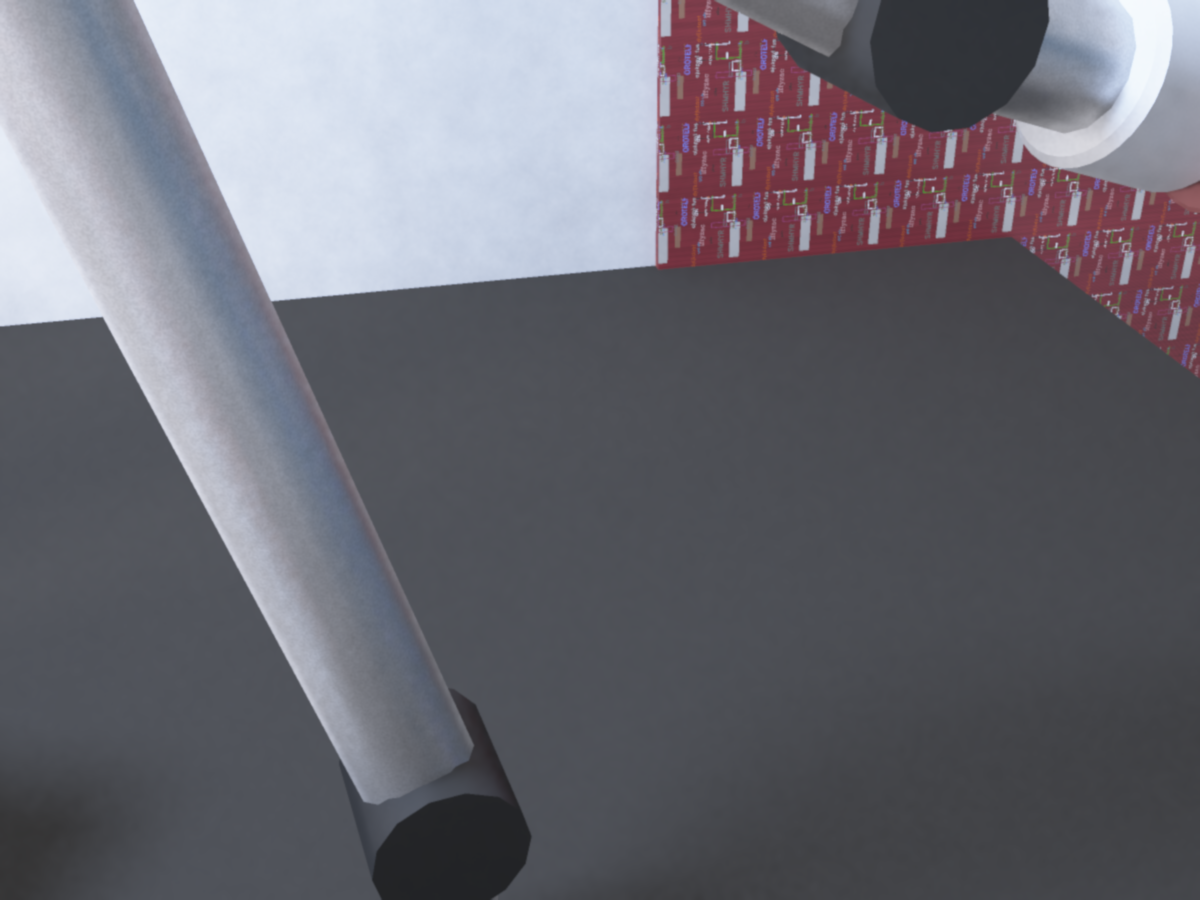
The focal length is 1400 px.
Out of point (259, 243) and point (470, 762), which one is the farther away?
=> Point (259, 243), it's more distant.
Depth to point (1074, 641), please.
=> Point (1074, 641) sits about 29.5 inches away.
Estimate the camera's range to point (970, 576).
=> Its depth is about 31.6 inches.
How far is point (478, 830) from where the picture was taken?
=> Roughly 18.2 inches.
